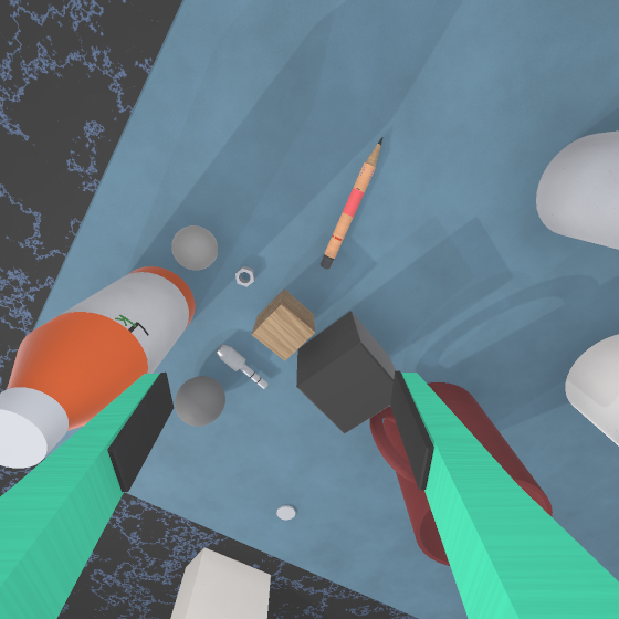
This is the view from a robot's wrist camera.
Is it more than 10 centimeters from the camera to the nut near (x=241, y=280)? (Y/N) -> Y
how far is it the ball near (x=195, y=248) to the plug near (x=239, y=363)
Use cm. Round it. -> 10 centimeters
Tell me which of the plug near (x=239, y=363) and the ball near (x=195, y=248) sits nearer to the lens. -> the ball
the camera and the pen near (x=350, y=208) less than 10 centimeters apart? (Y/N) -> N
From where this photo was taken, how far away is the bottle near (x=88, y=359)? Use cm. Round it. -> 15 centimeters
